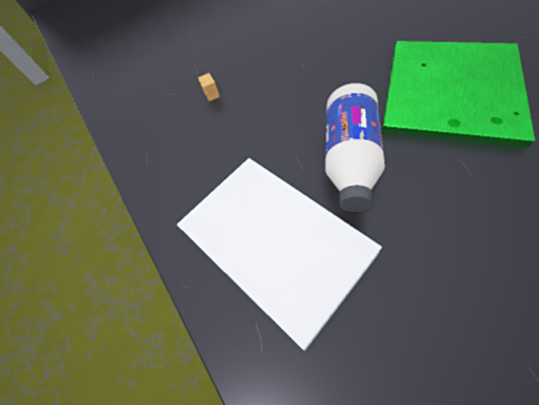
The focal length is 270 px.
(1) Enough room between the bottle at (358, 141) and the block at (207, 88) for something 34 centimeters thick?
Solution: no
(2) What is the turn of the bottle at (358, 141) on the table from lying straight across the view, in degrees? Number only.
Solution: 83
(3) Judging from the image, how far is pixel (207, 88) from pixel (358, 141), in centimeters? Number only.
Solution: 25
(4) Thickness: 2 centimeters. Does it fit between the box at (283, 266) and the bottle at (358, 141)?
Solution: no
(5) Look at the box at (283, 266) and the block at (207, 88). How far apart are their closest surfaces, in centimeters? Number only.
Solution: 16
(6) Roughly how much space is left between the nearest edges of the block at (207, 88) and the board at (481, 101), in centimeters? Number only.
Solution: 24
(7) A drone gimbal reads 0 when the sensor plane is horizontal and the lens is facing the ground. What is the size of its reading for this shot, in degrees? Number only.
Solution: 32
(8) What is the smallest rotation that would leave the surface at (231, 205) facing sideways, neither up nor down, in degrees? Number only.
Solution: 90
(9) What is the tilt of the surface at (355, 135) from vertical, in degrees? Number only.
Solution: 87
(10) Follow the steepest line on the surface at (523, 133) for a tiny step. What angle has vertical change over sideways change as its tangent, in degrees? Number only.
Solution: 1
